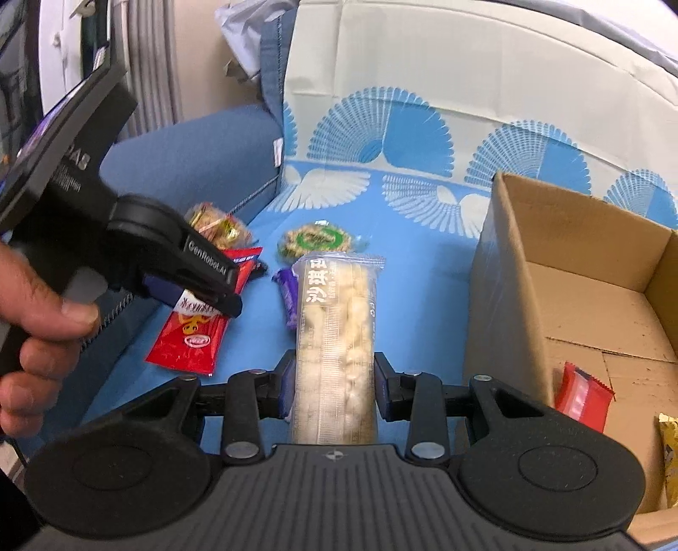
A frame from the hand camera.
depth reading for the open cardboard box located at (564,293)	0.294 m.
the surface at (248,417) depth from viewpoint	0.070 m.
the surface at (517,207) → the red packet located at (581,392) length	0.219 m.
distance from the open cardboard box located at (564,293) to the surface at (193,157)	0.479 m.
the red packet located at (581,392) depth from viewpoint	0.168 m.
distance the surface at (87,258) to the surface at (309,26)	0.611 m.
